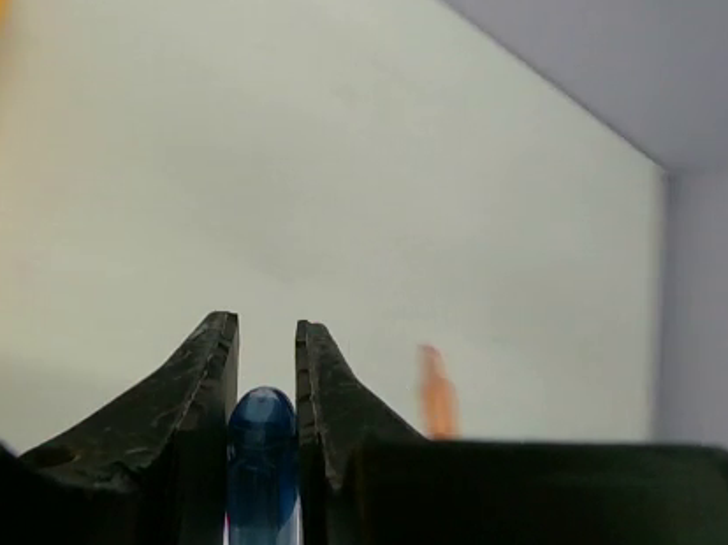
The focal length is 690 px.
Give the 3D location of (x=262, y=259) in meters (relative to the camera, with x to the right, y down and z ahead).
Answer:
(-0.075, -0.010, 0.502)

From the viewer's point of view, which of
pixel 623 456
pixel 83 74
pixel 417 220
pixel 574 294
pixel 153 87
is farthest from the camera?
pixel 574 294

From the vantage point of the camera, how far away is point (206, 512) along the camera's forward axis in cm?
9.4

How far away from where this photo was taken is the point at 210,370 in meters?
0.107

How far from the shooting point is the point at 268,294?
502 mm

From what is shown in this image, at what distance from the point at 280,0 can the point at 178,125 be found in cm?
14.8

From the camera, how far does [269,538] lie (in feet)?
0.423

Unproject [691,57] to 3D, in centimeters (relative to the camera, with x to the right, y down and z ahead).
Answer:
(32.4, -21.4, 71.2)

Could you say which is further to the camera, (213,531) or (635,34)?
(635,34)

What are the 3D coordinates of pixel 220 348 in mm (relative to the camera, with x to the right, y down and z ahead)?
(-25, 13, 120)

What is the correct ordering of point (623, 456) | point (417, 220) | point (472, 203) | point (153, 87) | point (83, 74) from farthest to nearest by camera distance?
point (472, 203), point (417, 220), point (153, 87), point (83, 74), point (623, 456)

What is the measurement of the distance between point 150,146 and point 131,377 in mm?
152

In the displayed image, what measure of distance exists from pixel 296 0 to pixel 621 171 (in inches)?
19.86

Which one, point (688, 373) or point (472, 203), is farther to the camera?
point (688, 373)

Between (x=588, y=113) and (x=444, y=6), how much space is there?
25.6 cm

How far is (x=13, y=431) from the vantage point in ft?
1.229

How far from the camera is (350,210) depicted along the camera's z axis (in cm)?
56.5

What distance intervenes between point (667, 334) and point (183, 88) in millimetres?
692

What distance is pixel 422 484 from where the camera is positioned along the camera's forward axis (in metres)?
0.034

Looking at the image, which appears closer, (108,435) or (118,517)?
(118,517)

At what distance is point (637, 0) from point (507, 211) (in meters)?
0.222

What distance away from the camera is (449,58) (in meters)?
0.672

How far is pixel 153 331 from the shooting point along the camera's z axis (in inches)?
17.27
